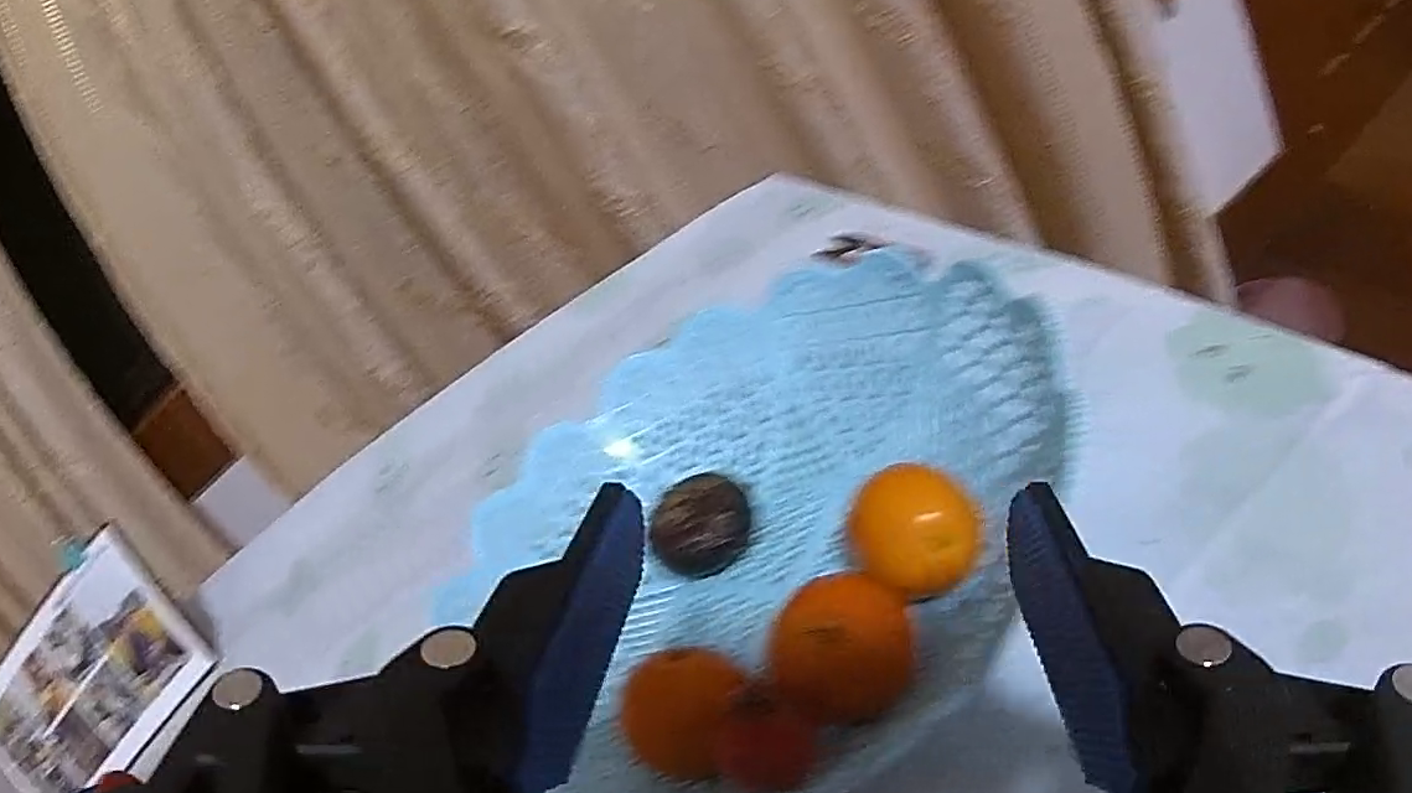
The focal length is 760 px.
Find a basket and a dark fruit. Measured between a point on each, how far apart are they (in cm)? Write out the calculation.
Basket: pixel (890, 340), depth ≈ 26.6 cm
Dark fruit: pixel (701, 522), depth ≈ 24.6 cm
Difference in the image plane ≈ 8.8 cm
Depth difference = 26.6 − 24.6 = 2.0 cm
Straight-line distance = √(difference in the image plane² + depth difference²) = √(8.8² + 2.0²) = 9.0 cm
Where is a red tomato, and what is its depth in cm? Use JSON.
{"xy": [766, 739], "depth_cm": 15.3}
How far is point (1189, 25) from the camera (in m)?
1.165
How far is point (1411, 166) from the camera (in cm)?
131.0
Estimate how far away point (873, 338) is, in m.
0.272
